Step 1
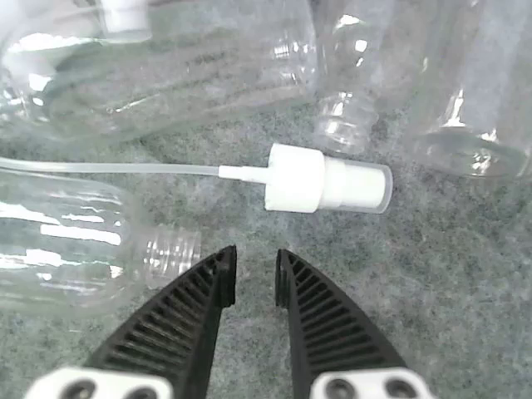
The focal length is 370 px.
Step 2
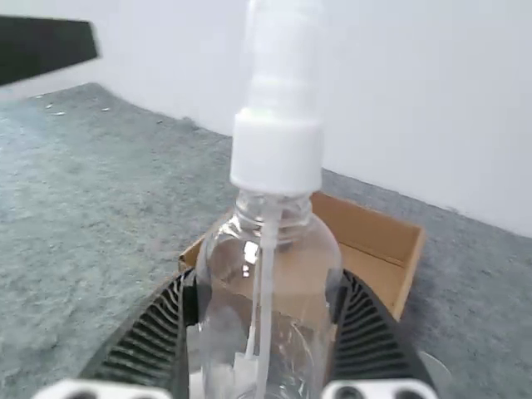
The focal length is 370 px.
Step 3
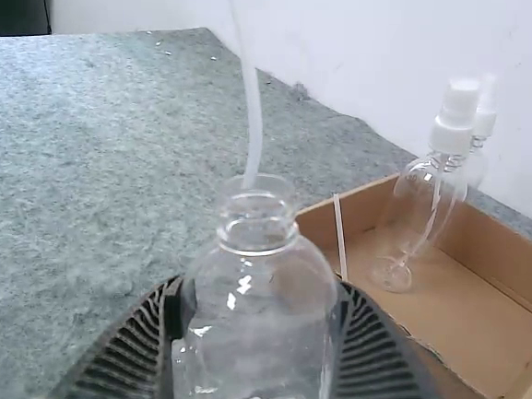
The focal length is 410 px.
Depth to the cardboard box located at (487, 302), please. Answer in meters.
0.311 metres

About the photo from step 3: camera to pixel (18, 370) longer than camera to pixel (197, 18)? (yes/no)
no

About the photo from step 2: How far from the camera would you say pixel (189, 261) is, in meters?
0.276 metres

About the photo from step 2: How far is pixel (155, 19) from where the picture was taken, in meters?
0.566 metres

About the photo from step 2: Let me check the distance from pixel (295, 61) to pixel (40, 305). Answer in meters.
0.298 metres

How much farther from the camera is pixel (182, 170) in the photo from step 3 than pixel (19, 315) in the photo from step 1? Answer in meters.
0.247 metres

